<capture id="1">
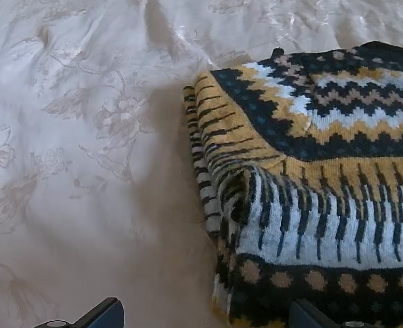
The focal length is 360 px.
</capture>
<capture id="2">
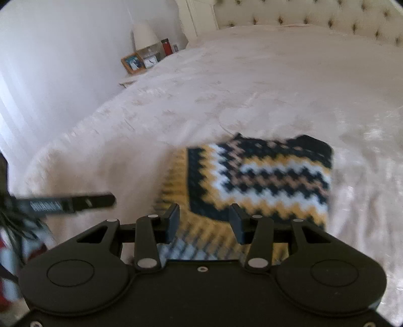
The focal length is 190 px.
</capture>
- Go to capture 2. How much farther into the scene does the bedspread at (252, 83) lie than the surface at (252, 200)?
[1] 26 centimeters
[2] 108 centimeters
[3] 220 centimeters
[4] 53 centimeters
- [1] 26 centimeters
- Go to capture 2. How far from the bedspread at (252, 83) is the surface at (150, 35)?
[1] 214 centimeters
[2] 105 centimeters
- [2] 105 centimeters
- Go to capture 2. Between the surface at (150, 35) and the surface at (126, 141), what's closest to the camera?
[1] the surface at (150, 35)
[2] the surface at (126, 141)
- [2] the surface at (126, 141)
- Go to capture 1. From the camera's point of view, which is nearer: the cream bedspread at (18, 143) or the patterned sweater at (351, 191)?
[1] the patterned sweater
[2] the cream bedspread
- [1] the patterned sweater
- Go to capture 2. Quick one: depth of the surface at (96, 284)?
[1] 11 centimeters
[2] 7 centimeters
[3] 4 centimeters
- [3] 4 centimeters
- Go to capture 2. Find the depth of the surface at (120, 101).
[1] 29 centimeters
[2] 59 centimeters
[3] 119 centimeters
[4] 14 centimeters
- [2] 59 centimeters
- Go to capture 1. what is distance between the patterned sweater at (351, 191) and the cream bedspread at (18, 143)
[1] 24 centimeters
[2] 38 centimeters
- [1] 24 centimeters
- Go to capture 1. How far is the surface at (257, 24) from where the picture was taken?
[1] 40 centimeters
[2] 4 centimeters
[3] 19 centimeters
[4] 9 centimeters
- [1] 40 centimeters
